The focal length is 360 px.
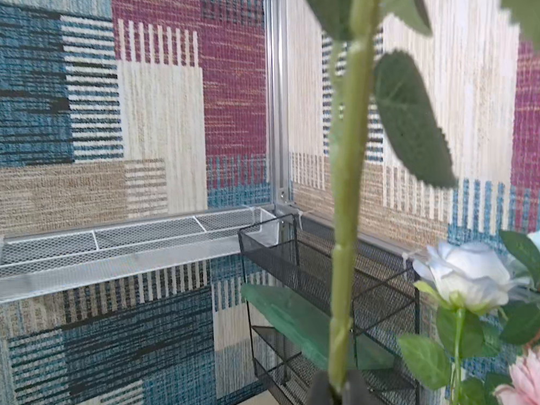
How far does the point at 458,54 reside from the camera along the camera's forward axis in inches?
15.98

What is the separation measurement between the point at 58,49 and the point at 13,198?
223 millimetres

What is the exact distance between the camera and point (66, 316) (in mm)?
699

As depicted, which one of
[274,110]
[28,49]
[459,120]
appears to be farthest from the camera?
[274,110]

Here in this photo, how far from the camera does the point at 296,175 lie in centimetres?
78.4

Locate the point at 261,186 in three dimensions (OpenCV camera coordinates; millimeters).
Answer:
(-10, -35, 825)

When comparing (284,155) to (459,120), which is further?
(284,155)

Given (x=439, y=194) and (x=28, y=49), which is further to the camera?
(x=28, y=49)

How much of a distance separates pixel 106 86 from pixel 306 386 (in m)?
0.633

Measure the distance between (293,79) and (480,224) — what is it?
1.533 ft

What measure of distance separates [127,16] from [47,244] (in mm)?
362

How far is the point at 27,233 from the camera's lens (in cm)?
65.4

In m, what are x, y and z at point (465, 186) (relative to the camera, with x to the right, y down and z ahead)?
(0.250, -0.019, 0.426)

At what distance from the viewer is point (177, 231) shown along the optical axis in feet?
2.288

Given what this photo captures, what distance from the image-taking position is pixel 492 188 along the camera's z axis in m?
0.393

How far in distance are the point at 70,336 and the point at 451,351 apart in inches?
25.34

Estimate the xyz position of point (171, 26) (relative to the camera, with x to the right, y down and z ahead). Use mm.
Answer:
(-166, -293, 682)

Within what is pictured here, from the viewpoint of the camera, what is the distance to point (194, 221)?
0.723 meters

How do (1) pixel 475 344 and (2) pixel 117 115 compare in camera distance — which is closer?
(1) pixel 475 344

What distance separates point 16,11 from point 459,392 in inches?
28.43

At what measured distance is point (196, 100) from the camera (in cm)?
72.6

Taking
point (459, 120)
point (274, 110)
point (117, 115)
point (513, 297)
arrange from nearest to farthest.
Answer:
1. point (513, 297)
2. point (459, 120)
3. point (117, 115)
4. point (274, 110)

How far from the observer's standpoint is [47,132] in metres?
0.637
